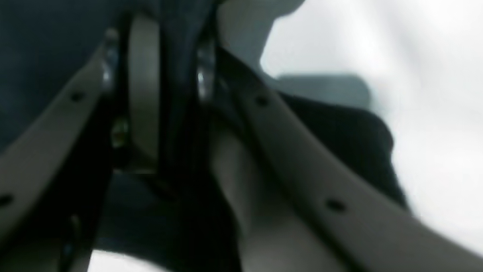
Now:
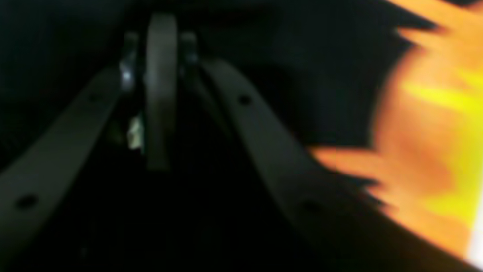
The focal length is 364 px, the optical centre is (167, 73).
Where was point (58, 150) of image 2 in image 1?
on the gripper
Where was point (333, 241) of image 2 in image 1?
on the gripper
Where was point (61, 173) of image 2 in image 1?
on the gripper
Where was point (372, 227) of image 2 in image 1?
on the gripper
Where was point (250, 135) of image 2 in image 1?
on the gripper
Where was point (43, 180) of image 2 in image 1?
on the gripper
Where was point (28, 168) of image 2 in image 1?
on the gripper
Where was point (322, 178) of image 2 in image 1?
on the gripper
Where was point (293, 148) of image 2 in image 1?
on the gripper
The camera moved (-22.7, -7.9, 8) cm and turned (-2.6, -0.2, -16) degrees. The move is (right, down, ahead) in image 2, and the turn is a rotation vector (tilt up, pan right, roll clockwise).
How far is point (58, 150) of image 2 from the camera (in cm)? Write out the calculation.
Same point in image 1: it moves with the camera, so can't triangulate
Depth by eye ~ 7.0 cm
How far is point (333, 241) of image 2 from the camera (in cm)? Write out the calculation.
Same point in image 1: it moves with the camera, so can't triangulate
Depth by eye ~ 5.0 cm
